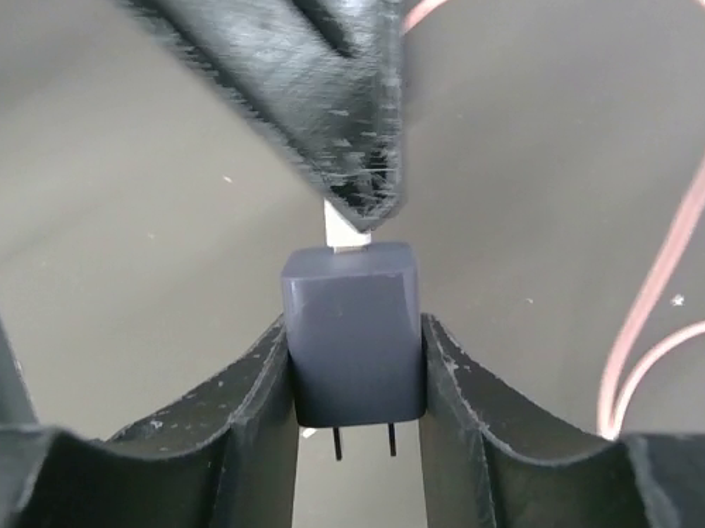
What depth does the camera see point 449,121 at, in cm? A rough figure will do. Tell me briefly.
The depth of point 449,121 is 30 cm.
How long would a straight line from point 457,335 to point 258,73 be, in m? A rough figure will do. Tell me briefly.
A straight line from point 457,335 to point 258,73 would be 0.19 m long.
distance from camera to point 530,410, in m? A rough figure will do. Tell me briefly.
The estimated depth of point 530,410 from the camera is 0.08 m.
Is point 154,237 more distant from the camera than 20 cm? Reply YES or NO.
YES
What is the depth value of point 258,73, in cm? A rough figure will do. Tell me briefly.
The camera sees point 258,73 at a depth of 11 cm.
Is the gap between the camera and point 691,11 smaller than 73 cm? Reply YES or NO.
YES
